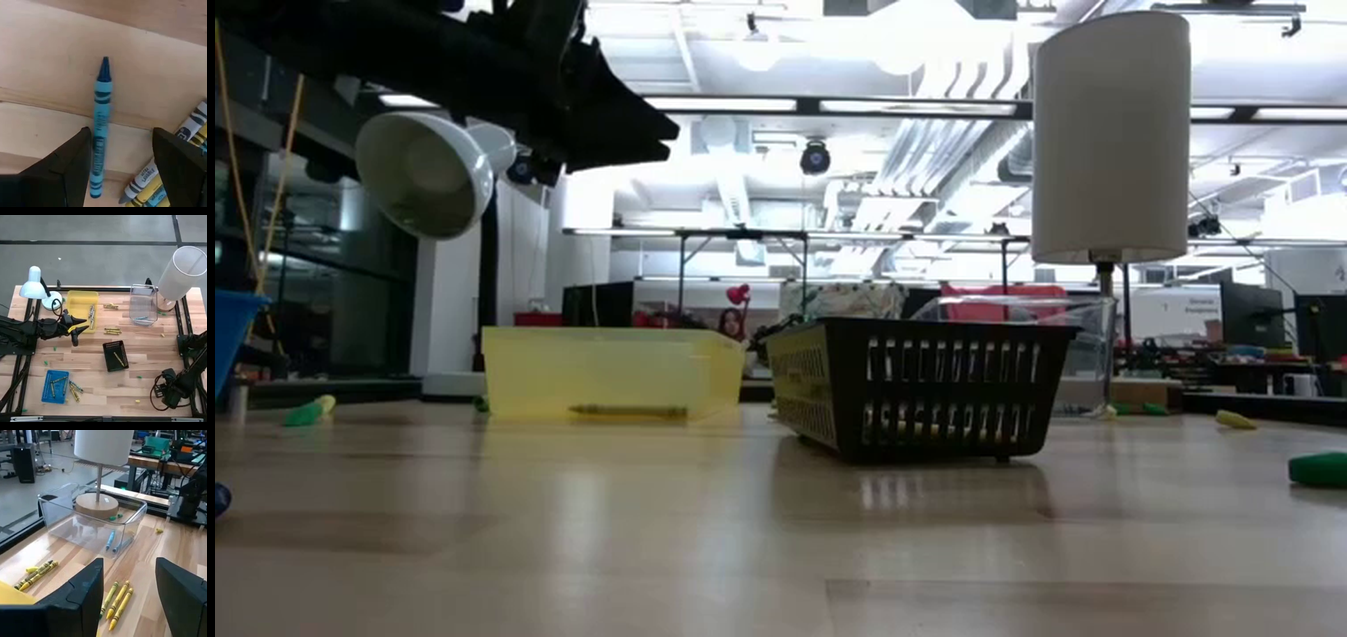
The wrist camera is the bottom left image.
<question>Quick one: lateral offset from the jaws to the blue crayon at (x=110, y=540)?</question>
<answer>It comes to 2.1 cm to the left.</answer>
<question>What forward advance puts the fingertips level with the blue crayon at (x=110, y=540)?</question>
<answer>Roughly 28.1 cm.</answer>
